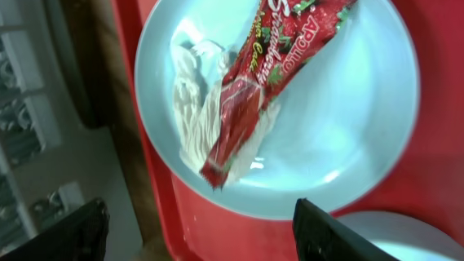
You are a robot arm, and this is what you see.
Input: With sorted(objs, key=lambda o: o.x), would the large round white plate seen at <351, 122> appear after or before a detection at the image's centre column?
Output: after
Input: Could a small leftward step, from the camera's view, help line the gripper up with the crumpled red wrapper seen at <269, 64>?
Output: no
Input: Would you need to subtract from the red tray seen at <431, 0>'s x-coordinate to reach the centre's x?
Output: yes
